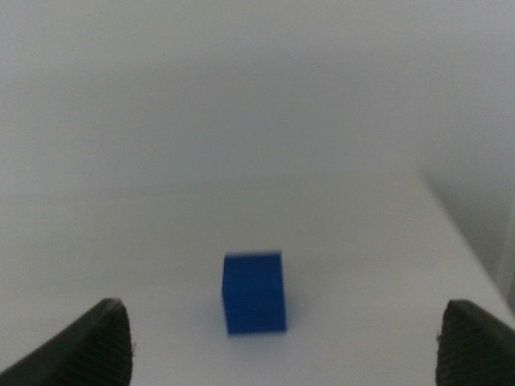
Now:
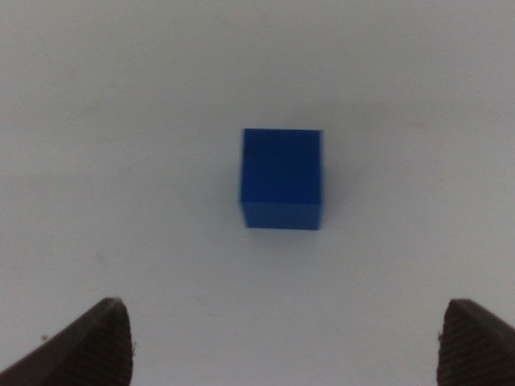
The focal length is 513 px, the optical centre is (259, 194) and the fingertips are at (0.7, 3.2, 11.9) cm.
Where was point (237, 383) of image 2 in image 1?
out of view
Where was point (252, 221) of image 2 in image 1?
[232, 325]
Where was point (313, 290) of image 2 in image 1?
[284, 375]
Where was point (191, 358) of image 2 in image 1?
out of view
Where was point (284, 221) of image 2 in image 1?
[258, 321]
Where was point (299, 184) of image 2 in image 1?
[267, 285]
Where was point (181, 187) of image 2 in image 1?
[173, 315]
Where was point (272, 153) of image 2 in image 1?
[245, 269]
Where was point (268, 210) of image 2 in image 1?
[245, 306]
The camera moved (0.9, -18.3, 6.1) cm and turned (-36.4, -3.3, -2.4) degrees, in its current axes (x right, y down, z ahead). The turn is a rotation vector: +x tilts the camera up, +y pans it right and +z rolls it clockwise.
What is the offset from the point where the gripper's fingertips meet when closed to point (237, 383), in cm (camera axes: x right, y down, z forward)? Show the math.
Same point in image 1: out of view, so can't triangulate
Estimated depth ≈ 31.9 cm
Right of the camera ≈ -1.4 cm
Down from the camera ≈ 11.6 cm
From the fingertips = (right, down, depth) − fingertips = (-1.4, 11.6, 31.9) − (0.7, 3.2, 11.9) = (-2.1, 8.4, 20.0) cm
Between the fingers? no
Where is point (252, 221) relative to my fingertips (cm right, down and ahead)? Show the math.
Same point in image 1: (232, 325)
Lens distortion: small
Corrected for the turn = (232, 325) rotated by (36.4, 3.3, 2.4) degrees = (264, -15)
Parallax in y = -15 − 221 = -236 px
Pixels from centre = -15 − 194 = -209 px
Depth = (focal length × move down − pixels from centre × move ahead) ÷ parallax = (513 × (-18.3) − (-209) × 6.1) ÷ (-236) = (-9387.9 − (-1274.9)) ÷ (-236) = -8113 ÷ (-236) = 34.4 cm
Right of the camera = (x − centre x) × depth ÷ focal length = (252 − 259) × 34.4 ÷ 513 = -0.5 cm
Down from the camera = (y − centre y) × depth ÷ focal length = (221 − 194) × 34.4 ÷ 513 = 1.8 cm
From the fingertips = (right, down, depth) − fingertips = (-0.5, 1.8, 34.4) − (0.7, 3.2, 11.9) = (-1.2, -1.4, 22.5) cm
Between the fingers? no
